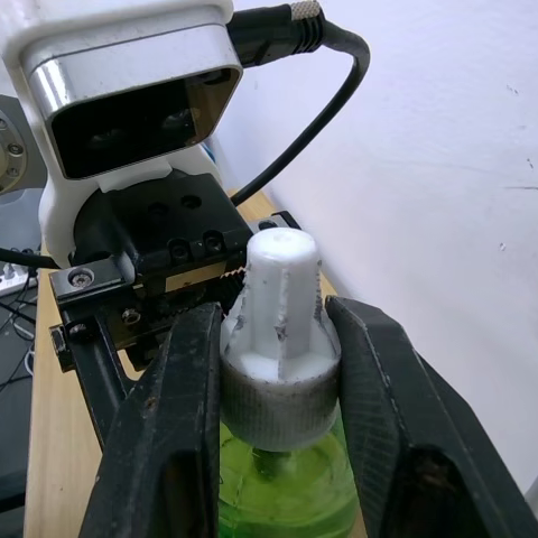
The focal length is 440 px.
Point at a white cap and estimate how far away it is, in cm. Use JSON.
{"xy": [280, 344], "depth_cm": 8.1}
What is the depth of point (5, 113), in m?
0.161
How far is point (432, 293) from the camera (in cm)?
31.7
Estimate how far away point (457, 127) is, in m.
0.252
